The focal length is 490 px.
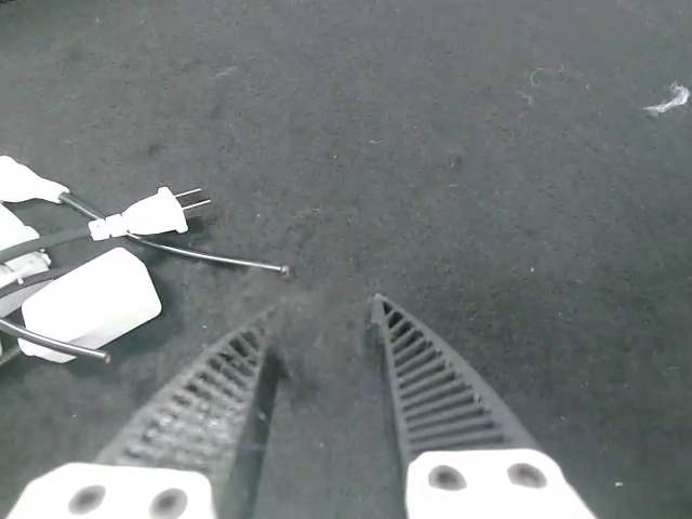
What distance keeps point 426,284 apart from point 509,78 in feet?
0.399

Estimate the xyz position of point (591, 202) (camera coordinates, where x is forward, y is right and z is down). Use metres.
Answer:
(0.211, 0.108, -0.021)

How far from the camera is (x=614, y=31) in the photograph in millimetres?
254

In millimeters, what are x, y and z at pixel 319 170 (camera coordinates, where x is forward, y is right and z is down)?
(239, -10, -40)

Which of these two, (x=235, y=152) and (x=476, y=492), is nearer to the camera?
(x=476, y=492)

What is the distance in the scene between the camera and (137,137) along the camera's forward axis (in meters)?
0.264

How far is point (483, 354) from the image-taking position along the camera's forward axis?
18.9cm

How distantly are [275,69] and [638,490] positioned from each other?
0.252 m

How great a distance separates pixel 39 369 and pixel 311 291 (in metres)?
0.120

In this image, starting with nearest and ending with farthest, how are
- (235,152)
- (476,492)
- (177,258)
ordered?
(476,492) < (177,258) < (235,152)

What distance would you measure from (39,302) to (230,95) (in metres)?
0.141

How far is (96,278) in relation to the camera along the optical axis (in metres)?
0.201

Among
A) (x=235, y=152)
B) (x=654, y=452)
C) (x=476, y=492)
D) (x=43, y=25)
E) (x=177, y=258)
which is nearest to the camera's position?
(x=476, y=492)

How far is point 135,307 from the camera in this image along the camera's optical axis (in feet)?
0.649

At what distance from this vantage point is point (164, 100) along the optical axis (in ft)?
0.905

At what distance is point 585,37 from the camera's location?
25.4cm

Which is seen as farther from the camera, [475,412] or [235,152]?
[235,152]

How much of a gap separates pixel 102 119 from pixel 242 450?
24.3cm

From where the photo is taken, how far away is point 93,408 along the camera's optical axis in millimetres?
199

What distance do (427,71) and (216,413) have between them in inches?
8.58

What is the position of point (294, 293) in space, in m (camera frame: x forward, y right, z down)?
(0.211, -0.019, 0.018)

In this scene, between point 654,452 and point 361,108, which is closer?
point 654,452

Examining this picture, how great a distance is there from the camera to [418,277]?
206mm
